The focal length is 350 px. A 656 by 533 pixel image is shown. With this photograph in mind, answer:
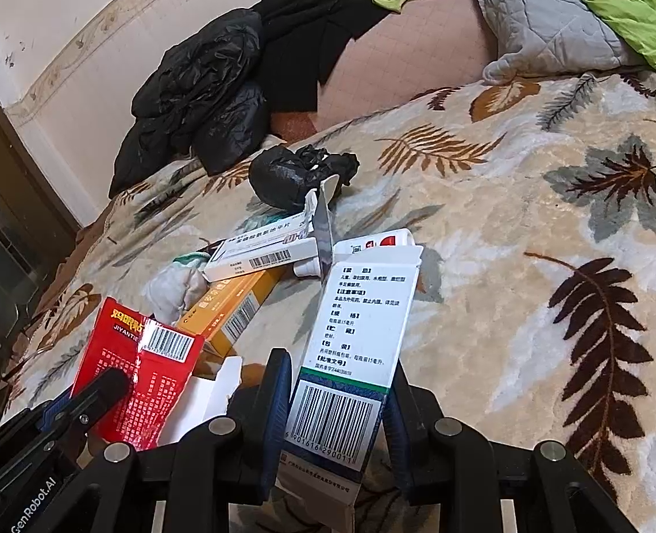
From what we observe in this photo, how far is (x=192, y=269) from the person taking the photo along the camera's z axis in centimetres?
29.4

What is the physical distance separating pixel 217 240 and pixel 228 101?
341 mm

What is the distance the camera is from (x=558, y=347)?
0.508 ft

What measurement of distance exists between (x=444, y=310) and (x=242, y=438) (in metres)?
0.167

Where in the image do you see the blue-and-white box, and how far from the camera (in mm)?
(365,325), 105 mm

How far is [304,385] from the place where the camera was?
0.105 meters

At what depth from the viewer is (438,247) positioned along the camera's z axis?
0.850 feet

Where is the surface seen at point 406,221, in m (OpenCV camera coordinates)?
(0.067, -0.039, 0.295)

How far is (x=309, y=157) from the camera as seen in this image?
343 mm

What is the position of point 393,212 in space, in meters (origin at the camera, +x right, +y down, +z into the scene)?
(0.059, -0.049, 0.312)

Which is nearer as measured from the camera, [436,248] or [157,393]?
[157,393]

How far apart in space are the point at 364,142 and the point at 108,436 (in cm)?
45.6

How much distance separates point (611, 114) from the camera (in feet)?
0.952

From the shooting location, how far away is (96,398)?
0.140 m

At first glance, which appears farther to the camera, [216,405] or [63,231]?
[63,231]

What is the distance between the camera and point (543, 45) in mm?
380

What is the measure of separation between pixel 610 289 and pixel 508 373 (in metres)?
0.086

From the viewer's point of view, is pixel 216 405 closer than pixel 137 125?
Yes
